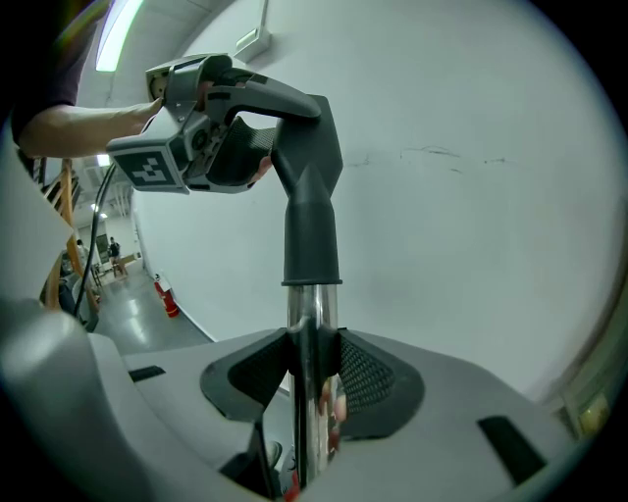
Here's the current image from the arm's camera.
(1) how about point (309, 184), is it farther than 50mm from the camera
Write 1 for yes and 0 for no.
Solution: 1
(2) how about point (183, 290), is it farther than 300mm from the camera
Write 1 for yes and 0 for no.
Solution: 1
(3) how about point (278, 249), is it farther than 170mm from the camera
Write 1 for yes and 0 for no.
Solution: 1
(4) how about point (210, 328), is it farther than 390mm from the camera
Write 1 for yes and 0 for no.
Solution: 1
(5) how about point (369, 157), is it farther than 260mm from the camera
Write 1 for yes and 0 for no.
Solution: 0
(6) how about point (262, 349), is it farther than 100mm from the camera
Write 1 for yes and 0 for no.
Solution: 0
